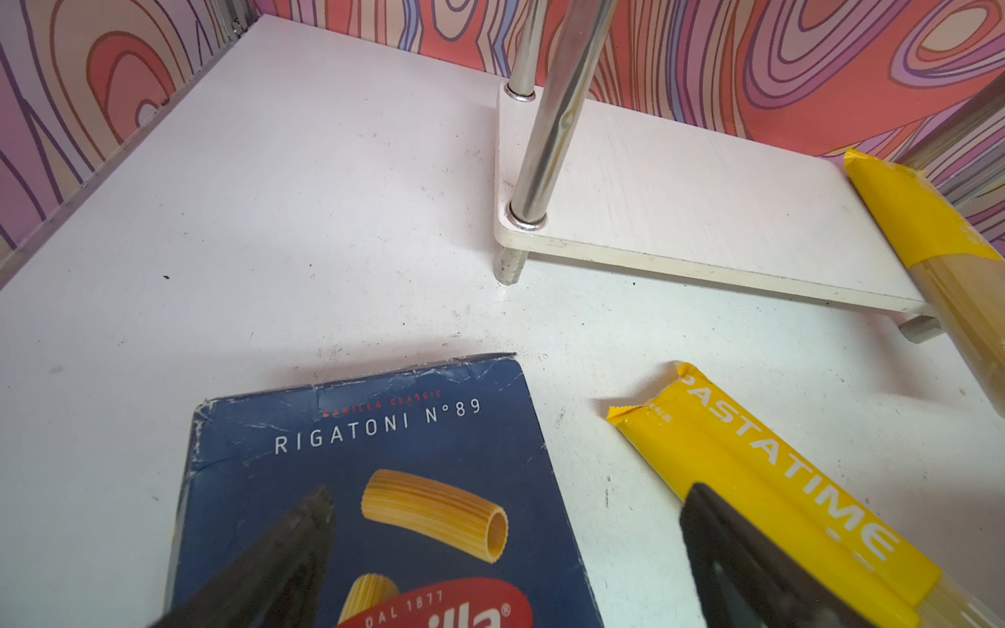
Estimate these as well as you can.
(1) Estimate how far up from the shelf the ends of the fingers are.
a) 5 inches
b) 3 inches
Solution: a) 5 inches
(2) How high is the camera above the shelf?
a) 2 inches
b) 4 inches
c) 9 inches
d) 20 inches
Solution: c) 9 inches
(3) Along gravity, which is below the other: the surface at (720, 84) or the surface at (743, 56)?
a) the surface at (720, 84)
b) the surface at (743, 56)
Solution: a) the surface at (720, 84)
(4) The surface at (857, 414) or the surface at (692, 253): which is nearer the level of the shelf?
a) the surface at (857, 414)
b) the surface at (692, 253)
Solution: a) the surface at (857, 414)
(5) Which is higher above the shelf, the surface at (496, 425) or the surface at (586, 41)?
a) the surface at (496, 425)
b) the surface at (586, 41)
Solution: b) the surface at (586, 41)
